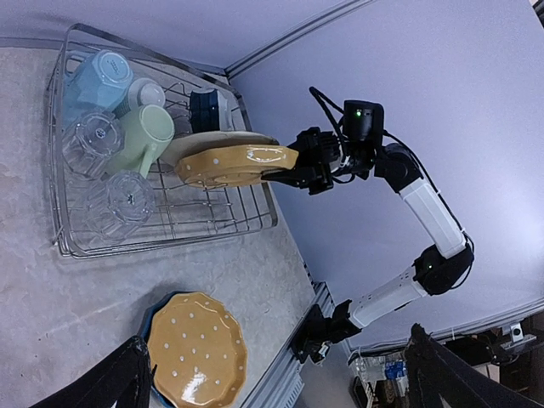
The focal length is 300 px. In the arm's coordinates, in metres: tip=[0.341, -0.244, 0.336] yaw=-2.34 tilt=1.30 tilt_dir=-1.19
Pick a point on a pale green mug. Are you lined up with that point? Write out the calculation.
Pale green mug: at (148, 125)
Spot straight below the gripper: (42, 347)
Error right in the image ≈ 0.008 m
Error up in the image ≈ 0.271 m
Image right, in the arm's axes = (cos(yaw), sin(yaw)) = (cos(-2.34), sin(-2.34)) = (-0.696, -0.718)
Image up, in the arm's axes = (-sin(yaw), cos(yaw)) = (0.718, -0.696)
Move = error right × image right + error up × image up = 0.008 × (-0.696, -0.718) + 0.271 × (0.718, -0.696) = (0.189, -0.194) m
New position = tip + move = (0.341, -0.244) + (0.189, -0.194) = (0.530, -0.438) m
Length of the move = √(0.189² + (-0.194)²) = 0.271 m
Lined up (within 0.02 m)? 0.271 ≥ 0.02, so no
